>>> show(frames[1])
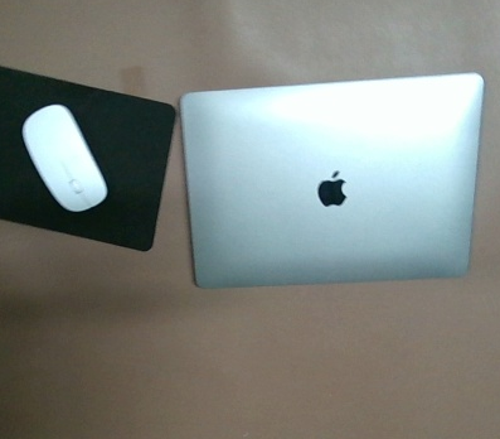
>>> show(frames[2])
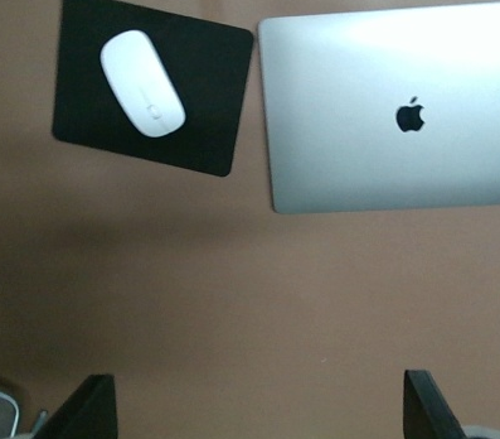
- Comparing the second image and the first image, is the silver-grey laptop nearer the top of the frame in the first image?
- No
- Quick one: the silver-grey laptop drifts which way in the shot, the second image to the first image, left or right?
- Left
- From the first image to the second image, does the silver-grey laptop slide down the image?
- No
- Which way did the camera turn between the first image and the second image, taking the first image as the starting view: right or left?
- Left
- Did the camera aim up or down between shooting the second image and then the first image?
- Up
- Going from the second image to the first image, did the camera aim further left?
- No
